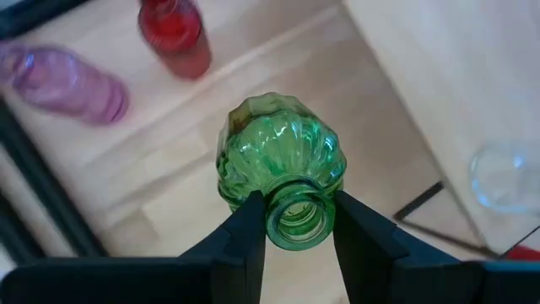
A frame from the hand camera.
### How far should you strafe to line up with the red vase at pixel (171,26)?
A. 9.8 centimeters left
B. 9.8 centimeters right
A

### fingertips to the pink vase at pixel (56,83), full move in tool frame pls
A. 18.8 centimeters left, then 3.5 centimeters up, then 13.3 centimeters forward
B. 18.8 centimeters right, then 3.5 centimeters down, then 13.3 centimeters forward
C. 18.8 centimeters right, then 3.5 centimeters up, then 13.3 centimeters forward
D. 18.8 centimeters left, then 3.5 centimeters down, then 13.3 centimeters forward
A

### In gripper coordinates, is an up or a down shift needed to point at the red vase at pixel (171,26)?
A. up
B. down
A

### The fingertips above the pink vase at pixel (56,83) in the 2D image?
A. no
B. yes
A

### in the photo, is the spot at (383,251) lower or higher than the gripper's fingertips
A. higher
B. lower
B

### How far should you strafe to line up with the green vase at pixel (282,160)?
0.6 centimeters left.

